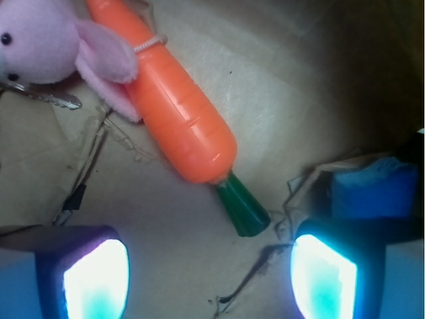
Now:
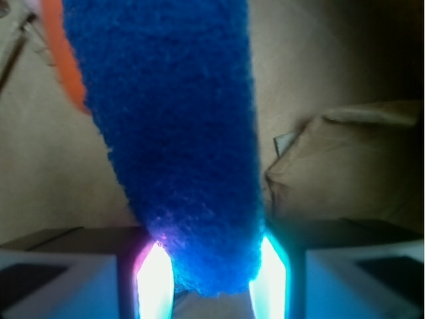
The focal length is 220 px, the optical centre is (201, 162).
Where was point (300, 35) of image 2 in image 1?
[301, 109]
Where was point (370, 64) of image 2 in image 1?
[351, 121]
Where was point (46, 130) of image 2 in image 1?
[129, 195]
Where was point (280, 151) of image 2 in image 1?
[292, 190]
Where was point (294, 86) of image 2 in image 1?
[299, 145]
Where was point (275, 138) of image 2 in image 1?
[288, 182]
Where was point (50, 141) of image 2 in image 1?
[133, 202]
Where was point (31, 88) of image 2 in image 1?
[115, 166]
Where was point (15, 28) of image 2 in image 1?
[96, 123]
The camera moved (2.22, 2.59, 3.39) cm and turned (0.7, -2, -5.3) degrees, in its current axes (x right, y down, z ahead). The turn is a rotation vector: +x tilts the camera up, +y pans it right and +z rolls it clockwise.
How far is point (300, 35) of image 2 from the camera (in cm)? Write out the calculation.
Match in image 1: (301, 109)
Lens distortion: too large to triangulate
Depth by eye ≈ 7.8 cm
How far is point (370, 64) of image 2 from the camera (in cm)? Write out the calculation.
Match in image 1: (351, 121)
Lens distortion: too large to triangulate
Depth by eye ≈ 8.2 cm
